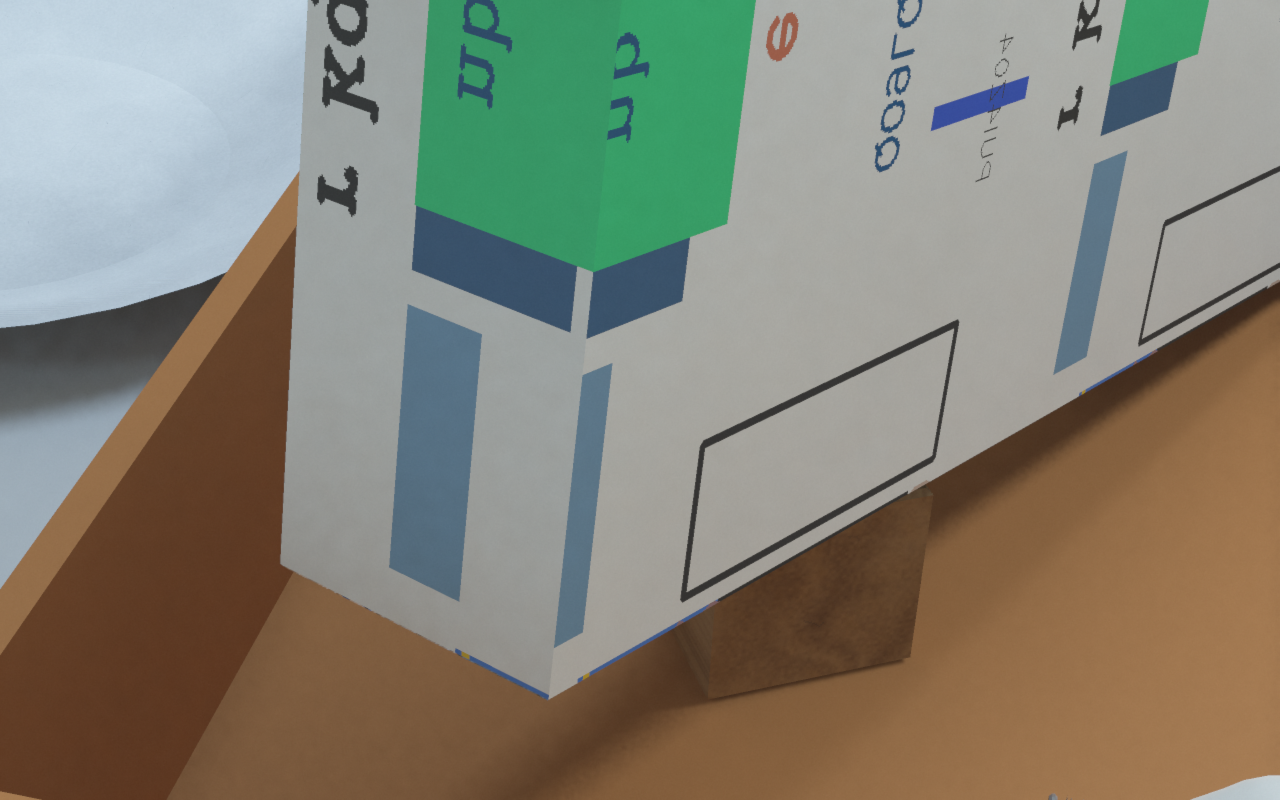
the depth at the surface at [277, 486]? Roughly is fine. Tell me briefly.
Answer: The surface at [277, 486] sits about 43 centimeters away.
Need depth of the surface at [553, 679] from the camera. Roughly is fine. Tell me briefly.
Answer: I'd estimate 32 centimeters.
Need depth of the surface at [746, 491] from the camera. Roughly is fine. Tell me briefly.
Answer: It's 35 centimeters away.
